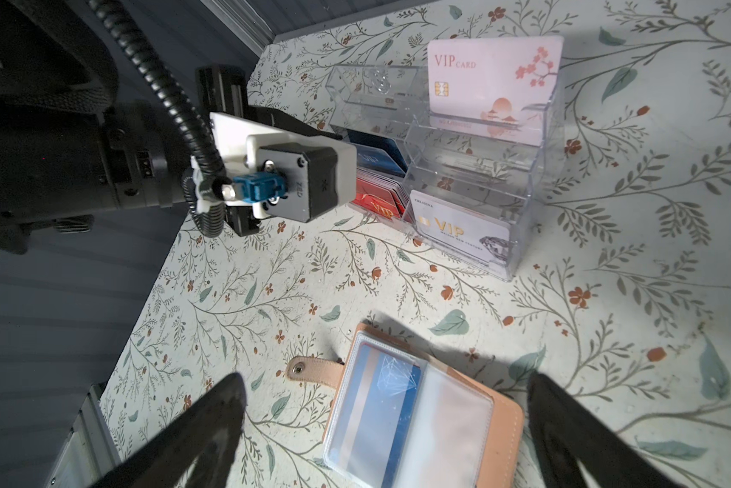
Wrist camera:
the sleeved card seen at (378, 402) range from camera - 9 inches
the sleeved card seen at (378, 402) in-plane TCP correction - left: 0 inches, down: 5 inches
